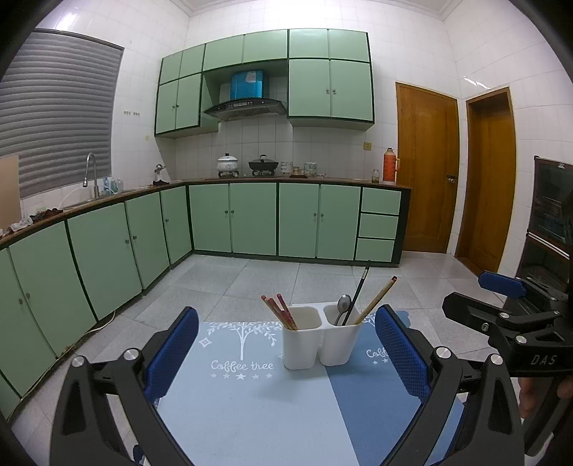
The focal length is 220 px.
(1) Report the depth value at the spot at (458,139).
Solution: 6.0 ft.
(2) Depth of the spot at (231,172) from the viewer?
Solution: 7.0 ft.
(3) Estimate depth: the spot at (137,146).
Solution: 5.7 ft.
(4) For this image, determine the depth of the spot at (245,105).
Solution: 5.7 ft.
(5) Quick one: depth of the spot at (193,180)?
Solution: 6.9 ft.
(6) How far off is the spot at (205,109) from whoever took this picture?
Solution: 6.2 ft.
